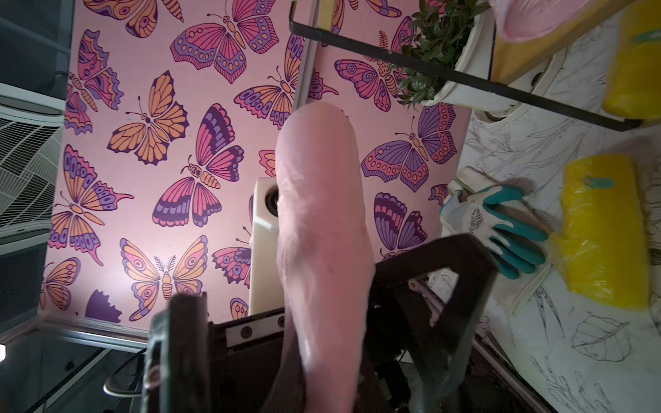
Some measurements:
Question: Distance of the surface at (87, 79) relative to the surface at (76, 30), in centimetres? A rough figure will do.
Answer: 10 centimetres

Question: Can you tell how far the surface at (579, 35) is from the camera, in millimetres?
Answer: 159 millimetres

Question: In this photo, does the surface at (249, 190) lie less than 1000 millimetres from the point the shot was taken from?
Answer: Yes

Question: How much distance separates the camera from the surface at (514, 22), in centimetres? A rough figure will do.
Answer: 17 centimetres

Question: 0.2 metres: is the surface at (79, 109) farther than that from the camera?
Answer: Yes

